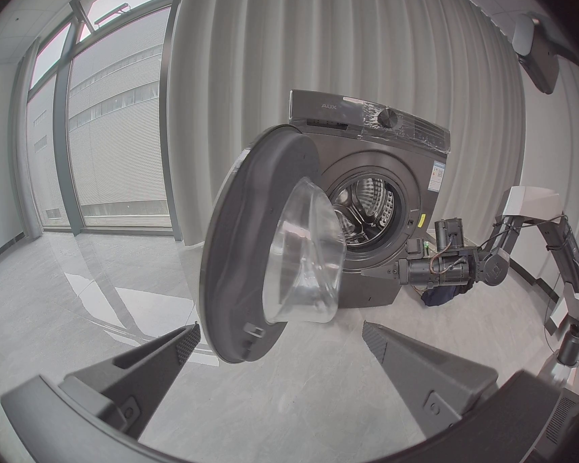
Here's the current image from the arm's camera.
[request] Give me the range from the camera to point (140,263). Measure in meters. Just the number.
[reply] 0.943
[request] In terms of depth, which comes first from the camera: point (158,332) or point (120,216)?
[reply] point (158,332)
[request] From the camera's point of view, how much farther is point (158,140) than point (135,283) (meters)? Just the number.
[reply] 0.217
[request] What's the camera's distance to point (155,312) (meters)? Just the number.
[reply] 0.640
[request] Give me the range from the camera to point (320,347). Measure in meters. Just the number.
[reply] 0.607
[request] Any idea how far point (320,347) is from point (140,263) (meters)? Just the number.
[reply] 1.212
